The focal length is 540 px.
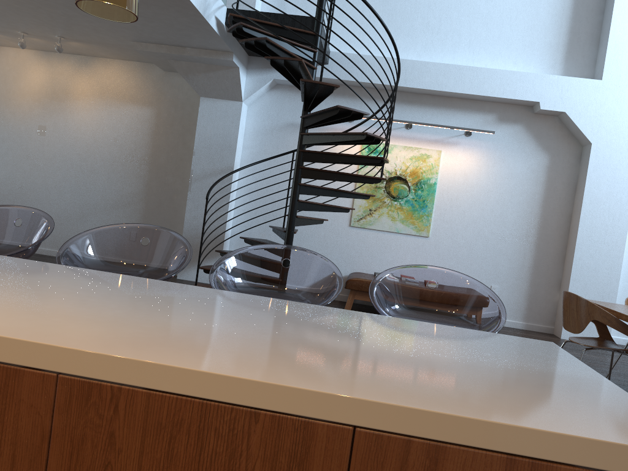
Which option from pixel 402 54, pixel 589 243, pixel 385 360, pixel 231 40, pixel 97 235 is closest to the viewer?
pixel 385 360

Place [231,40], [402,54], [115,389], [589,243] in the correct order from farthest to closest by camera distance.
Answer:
[402,54] → [589,243] → [231,40] → [115,389]

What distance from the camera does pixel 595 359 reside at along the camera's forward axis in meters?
6.03

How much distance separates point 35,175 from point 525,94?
7032 mm

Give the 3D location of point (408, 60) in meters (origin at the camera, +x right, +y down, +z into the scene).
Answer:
(1.24, -2.31, 7.18)

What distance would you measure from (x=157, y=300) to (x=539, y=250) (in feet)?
22.2

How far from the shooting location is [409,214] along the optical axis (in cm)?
751

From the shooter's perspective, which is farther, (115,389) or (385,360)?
(385,360)

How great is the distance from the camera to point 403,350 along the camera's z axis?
4.49 feet

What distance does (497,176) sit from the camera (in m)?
7.38

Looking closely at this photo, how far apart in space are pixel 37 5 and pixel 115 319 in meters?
5.93

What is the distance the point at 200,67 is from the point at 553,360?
6.55 meters

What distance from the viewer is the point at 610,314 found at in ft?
13.3

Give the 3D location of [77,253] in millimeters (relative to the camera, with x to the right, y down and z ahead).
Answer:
(-990, 76, 2277)

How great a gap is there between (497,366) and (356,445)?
535mm

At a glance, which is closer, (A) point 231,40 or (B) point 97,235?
(B) point 97,235

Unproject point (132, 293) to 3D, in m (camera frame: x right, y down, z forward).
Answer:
(-0.54, 0.17, 1.62)

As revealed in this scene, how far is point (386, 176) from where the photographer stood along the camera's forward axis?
754 cm

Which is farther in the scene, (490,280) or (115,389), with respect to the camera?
(490,280)

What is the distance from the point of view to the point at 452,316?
7.42 ft

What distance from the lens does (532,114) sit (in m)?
7.31

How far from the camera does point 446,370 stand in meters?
1.23

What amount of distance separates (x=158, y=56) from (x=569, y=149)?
219 inches
